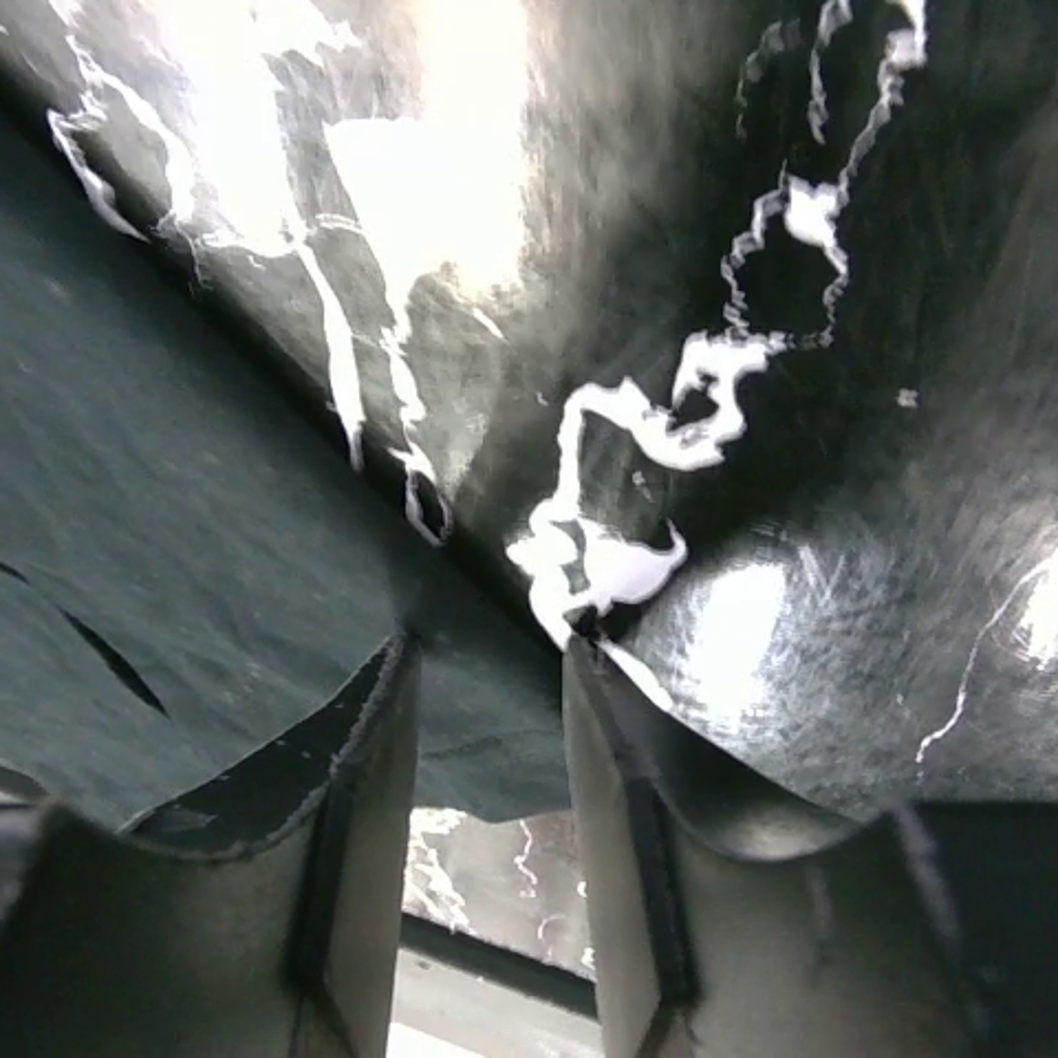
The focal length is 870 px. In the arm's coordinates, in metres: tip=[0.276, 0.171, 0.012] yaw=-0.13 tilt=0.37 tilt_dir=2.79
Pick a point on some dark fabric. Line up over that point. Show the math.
Dark fabric: at (126, 490)
Spot straight below the gripper: (496, 637)
Offset right in the image ≈ -0.071 m
Offset up in the image ≈ 0.015 m
Image right, in the arm's axes = (cos(yaw), sin(yaw)) = (cos(-0.13), sin(-0.13)) = (0.992, -0.130)
Image up, in the arm's axes = (-sin(yaw), cos(yaw)) = (0.130, 0.992)
Move = offset right · image right + offset up · image up = -0.071 · (0.992, -0.130) + 0.015 · (0.130, 0.992) = (-0.068, 0.024) m
New position = tip + move = (0.276, 0.171) + (-0.068, 0.024) = (0.208, 0.195) m
Distance to move = √((-0.068)² + 0.024²) = 0.072 m
Already lined up (within 0.02 m)? 0.072 ≥ 0.02, so no
